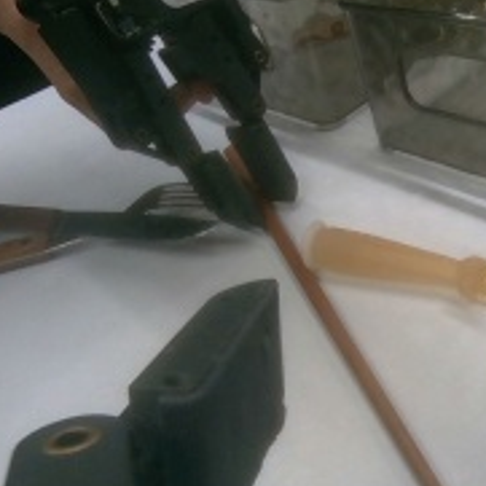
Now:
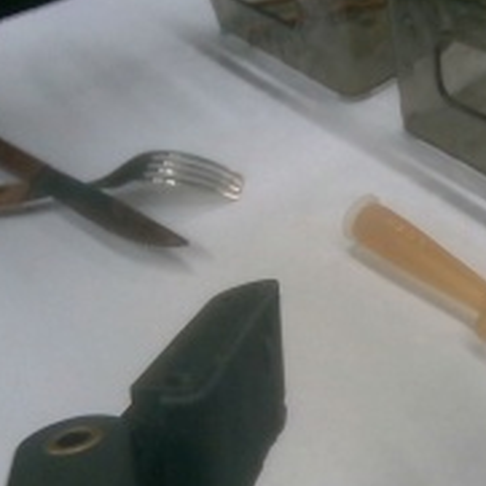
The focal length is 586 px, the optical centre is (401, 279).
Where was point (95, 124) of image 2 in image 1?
[93, 184]
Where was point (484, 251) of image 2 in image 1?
[469, 234]
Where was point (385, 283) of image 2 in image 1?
[381, 275]
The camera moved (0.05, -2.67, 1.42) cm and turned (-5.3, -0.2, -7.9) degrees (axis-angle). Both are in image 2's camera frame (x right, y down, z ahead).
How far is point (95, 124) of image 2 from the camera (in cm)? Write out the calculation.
In image 1: (93, 184)
Lens distortion: small
Without the rotation = (93, 184) rotated by (5.3, 0.2, 7.9) degrees = (109, 85)
Shift in y = 85 - 124 = -39 px
Pixels from centre = 85 - 279 = -194 px
Depth = (focal length * move down - pixels from centre * move ahead) / shift = (586 * (-2.67) - (-194) * 1.42) / (-39) = (-1564.62 - (-275.48)) / (-39) = -1289.14 / (-39) = 33.1 cm
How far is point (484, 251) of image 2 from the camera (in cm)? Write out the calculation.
In image 1: (469, 234)
Lens distortion: small
Without the rotation = (469, 234) rotated by (5.3, 0.2, 7.9) degrees = (481, 189)
Shift in y = 189 - 251 = -62 px
Pixels from centre = 189 - 279 = -90 px
Depth = (focal length * move down - pixels from centre * move ahead) / shift = (586 * (-2.67) - (-90) * 1.42) / (-62) = (-1564.62 - (-127.8)) / (-62) = -1436.82 / (-62) = 23.2 cm
